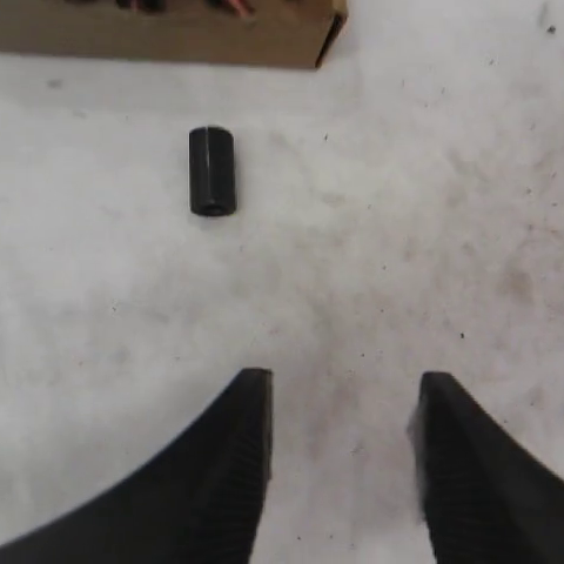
A ruler laid along the loose sleeve at 210,172 would read about 3 centimeters.
From the lens, the loose sleeve at 210,172 is about 22 centimeters away.
